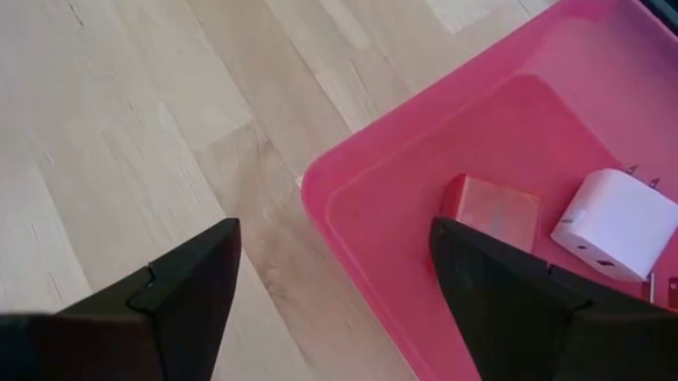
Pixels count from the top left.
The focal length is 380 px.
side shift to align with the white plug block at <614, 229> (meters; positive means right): +0.147
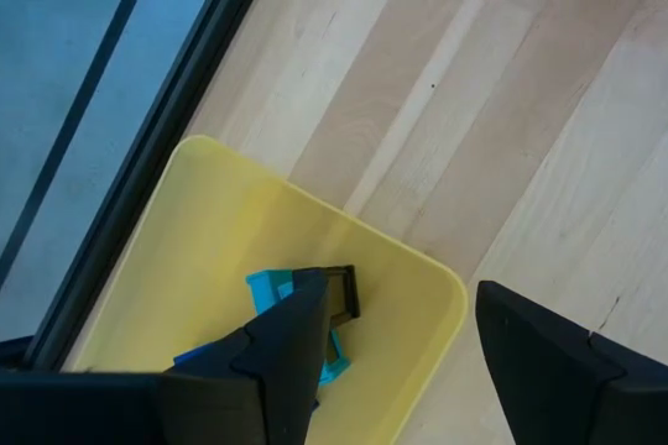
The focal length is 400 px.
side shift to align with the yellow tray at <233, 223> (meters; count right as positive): -0.108
